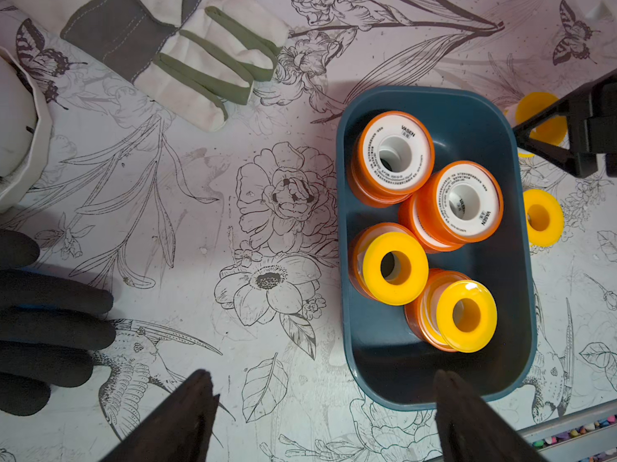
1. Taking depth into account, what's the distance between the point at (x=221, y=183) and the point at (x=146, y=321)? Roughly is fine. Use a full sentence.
A straight line from the point at (x=221, y=183) to the point at (x=146, y=321) would be 137 millimeters long.
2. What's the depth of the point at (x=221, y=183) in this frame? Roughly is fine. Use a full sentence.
The distance from the camera to the point at (x=221, y=183) is 284 millimeters.
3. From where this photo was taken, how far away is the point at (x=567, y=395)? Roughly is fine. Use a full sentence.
The point at (x=567, y=395) is at a depth of 283 millimeters.
